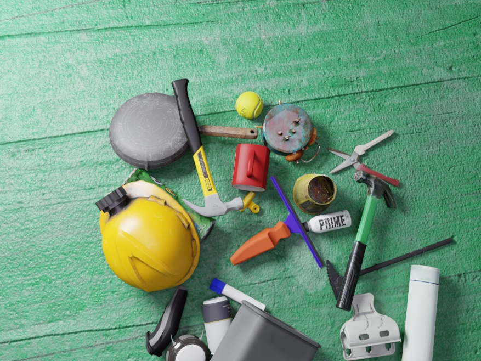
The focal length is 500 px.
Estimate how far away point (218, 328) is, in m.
1.083
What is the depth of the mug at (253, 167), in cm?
116.4
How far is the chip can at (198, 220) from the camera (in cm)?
114.9
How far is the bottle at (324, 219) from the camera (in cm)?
119.6
